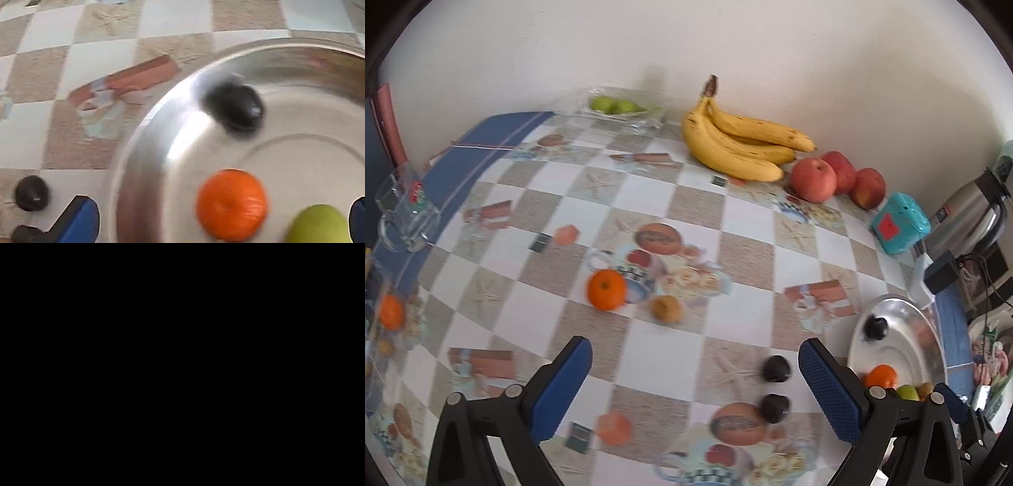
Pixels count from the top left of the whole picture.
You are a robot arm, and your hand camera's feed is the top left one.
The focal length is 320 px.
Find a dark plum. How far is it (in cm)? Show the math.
Location: (237, 107)
Endpoints: (217, 87), (258, 128)
Span in pixels = sqrt((258 - 217)^2 + (128 - 87)^2) = 58 px
Real span: about 4.0 cm
Distance = focal length * real span / span in pixels = 320 * 4.0 / 58 = 22.1 cm
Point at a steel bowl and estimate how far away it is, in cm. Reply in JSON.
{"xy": [362, 143], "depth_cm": 20.8}
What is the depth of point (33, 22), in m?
0.298
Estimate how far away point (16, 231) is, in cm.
16.4
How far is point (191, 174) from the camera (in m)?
0.201
